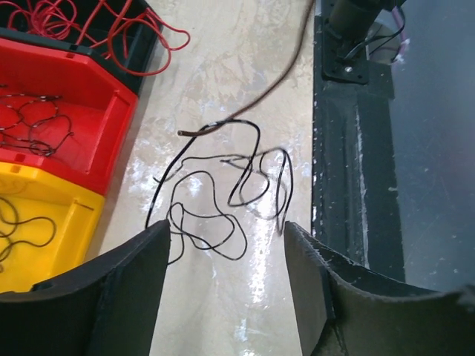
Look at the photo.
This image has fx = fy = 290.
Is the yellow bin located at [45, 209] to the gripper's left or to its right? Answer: left
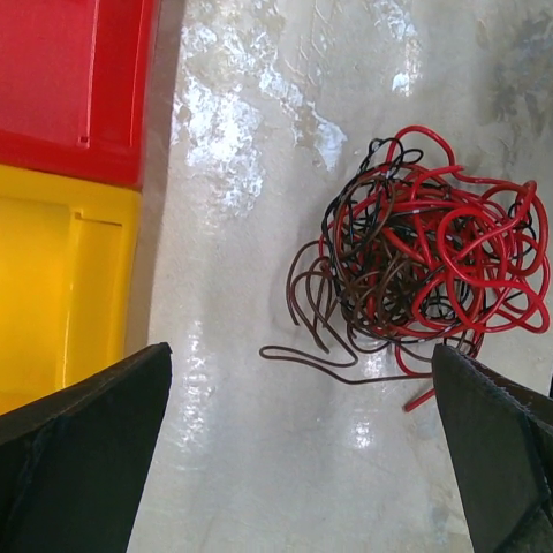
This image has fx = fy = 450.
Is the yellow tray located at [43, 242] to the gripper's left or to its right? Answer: left
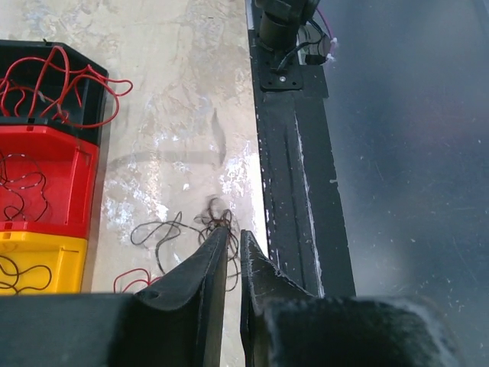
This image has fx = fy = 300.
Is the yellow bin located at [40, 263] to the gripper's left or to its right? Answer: left
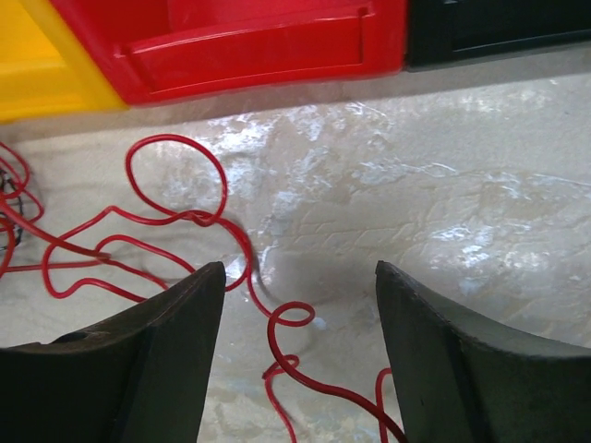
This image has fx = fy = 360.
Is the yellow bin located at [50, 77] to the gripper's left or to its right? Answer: left
